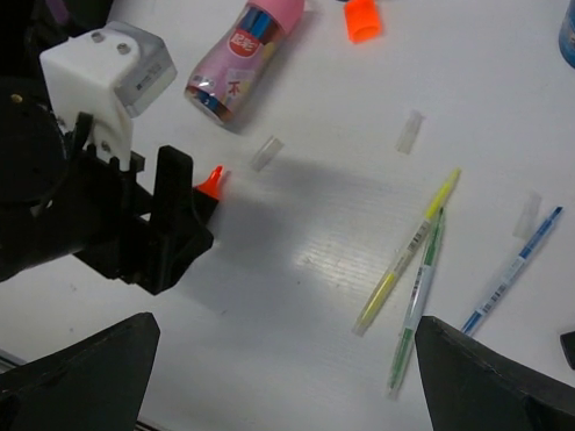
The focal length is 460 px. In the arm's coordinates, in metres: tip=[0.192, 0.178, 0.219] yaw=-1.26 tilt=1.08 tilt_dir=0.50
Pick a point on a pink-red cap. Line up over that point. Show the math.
Pink-red cap: at (289, 16)
Where the gripper would land: (388, 341)
Gap right in the picture ≈ -0.067 m
Gap up in the picture ≈ 0.268 m
Picture right, in the arm's axes = (cos(yaw), sin(yaw)) = (cos(-1.26), sin(-1.26)) = (0.306, -0.952)
Picture up, in the arm's axes = (-sin(yaw), cos(yaw)) = (0.952, 0.306)
Move = gap right · picture right + gap up · picture up = -0.067 · (0.306, -0.952) + 0.268 · (0.952, 0.306) = (0.235, 0.146) m
Target = tip + move = (0.192, 0.178) + (0.235, 0.146) = (0.427, 0.324) m
Length of the move = √(0.235² + 0.146²) = 0.277 m
Lined up to begin with (within 0.02 m)? 0.277 ≥ 0.02, so no
